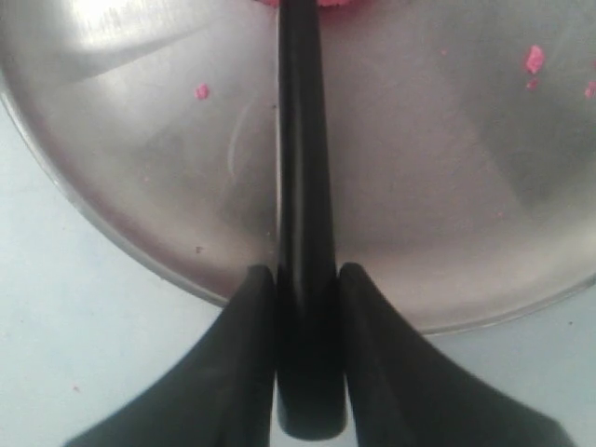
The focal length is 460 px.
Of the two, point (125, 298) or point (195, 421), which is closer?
point (195, 421)

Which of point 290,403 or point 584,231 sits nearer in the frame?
point 290,403

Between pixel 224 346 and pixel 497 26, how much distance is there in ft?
0.502

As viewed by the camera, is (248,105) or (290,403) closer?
(290,403)

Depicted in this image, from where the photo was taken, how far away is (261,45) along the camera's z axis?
0.554 ft

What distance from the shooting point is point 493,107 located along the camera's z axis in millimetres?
170

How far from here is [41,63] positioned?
0.167 m

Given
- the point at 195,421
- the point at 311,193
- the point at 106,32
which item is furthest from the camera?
the point at 106,32

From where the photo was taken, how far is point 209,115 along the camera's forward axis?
16.9 cm

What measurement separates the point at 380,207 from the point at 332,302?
3.08 inches

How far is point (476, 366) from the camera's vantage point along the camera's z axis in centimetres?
17.5

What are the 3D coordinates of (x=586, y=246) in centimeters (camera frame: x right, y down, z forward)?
(10.5, 1.6, 16.9)

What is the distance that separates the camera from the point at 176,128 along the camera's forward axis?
0.169 meters

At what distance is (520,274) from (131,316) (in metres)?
0.145

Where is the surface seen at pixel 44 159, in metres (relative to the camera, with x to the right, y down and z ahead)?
(-0.091, -0.015, 0.166)

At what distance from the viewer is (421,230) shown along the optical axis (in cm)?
17.1

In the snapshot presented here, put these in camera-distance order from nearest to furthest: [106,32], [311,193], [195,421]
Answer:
[195,421]
[311,193]
[106,32]

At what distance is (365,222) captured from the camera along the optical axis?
0.559 feet

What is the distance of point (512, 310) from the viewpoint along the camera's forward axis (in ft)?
0.554

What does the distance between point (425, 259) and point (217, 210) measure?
7.9 centimetres

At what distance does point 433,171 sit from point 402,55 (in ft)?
0.146

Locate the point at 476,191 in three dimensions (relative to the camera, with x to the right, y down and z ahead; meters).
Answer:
(0.066, -0.004, 0.170)

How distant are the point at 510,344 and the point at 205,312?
11.6 cm
